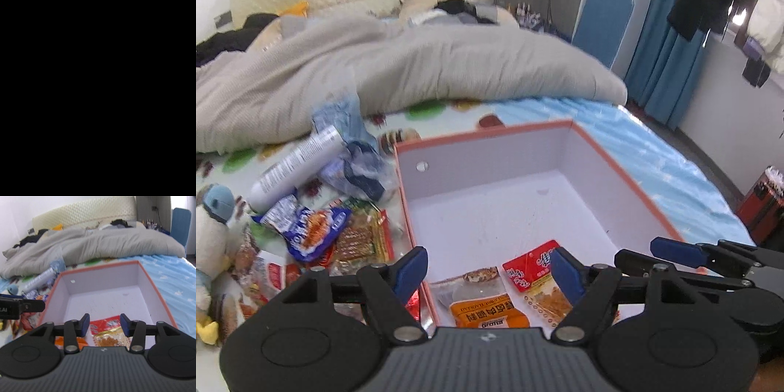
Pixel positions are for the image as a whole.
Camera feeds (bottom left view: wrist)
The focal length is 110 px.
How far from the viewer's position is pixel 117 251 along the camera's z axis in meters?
0.63

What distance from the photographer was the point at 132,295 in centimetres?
41.8

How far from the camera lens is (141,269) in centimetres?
35.8

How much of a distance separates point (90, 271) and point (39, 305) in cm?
29.4

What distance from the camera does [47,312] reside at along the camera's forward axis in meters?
0.29

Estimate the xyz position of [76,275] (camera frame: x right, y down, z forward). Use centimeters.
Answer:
(-8.5, -7.1, 42.9)

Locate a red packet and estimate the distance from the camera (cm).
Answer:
(107, 324), 33.9 cm

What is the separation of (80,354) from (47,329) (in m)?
0.04

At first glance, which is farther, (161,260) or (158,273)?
(161,260)

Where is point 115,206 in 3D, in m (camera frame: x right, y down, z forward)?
(0.258, -1.397, 1.362)

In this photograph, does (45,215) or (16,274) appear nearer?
(16,274)

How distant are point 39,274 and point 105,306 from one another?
0.57 m

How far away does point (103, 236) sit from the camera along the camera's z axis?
26.51 inches

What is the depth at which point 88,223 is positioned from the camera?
1.56 m

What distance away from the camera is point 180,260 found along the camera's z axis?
20.99 inches

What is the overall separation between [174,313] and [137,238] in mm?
525

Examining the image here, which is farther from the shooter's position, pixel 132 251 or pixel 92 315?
pixel 132 251

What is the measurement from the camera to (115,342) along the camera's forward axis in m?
0.29
